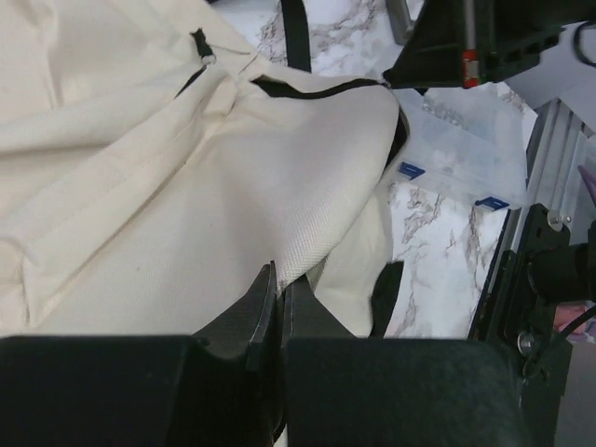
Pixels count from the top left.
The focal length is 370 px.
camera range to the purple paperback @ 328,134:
purple paperback not found
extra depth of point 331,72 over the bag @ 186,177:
4.5 in
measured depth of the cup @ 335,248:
no cup in this image
